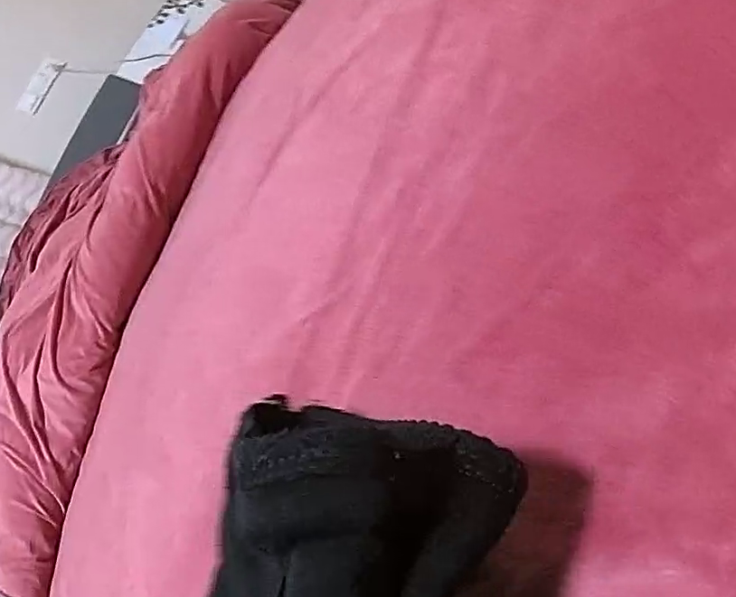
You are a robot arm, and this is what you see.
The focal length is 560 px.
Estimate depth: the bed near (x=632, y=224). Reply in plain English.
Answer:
Maybe 16.2 centimetres.
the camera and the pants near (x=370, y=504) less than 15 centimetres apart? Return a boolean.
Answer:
true
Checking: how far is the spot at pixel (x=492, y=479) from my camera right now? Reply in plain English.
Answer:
Depth: 11.1 centimetres.
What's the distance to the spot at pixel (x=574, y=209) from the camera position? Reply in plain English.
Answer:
Maybe 18.7 centimetres.
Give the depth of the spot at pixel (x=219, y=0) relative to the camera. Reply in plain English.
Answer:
It's roughly 203.1 centimetres from the lens.
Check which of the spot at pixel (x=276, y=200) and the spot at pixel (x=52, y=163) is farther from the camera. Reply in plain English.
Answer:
The spot at pixel (x=52, y=163) is the farther one.
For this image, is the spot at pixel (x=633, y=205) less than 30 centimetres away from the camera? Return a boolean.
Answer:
true
